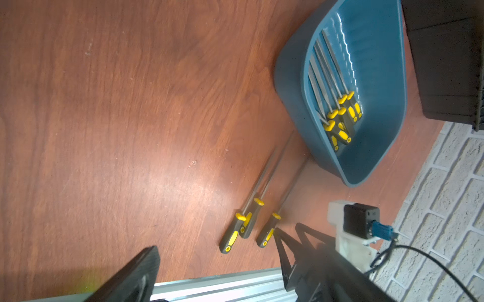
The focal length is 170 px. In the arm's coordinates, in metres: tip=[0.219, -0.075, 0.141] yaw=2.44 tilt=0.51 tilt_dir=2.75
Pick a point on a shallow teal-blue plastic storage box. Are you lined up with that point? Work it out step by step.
Shallow teal-blue plastic storage box: at (362, 25)
Going straight down, the gripper lands at: (187, 165)
Error right in the picture ≈ 0.239 m
Error up in the picture ≈ 0.159 m
Picture right, in the arm's axes = (cos(yaw), sin(yaw)) = (cos(2.44), sin(2.44)) = (-0.764, 0.645)
Picture up, in the arm's axes = (-sin(yaw), cos(yaw)) = (-0.645, -0.764)
Move = error right × picture right + error up × picture up = 0.239 × (-0.764, 0.645) + 0.159 × (-0.645, -0.764) = (-0.285, 0.033) m
Goal = tip + move = (0.219, -0.075) + (-0.285, 0.033) = (-0.066, -0.042) m
Distance to move = √((-0.285)² + 0.033²) = 0.287 m
Lined up (within 0.02 m)? 0.287 ≥ 0.02, so no
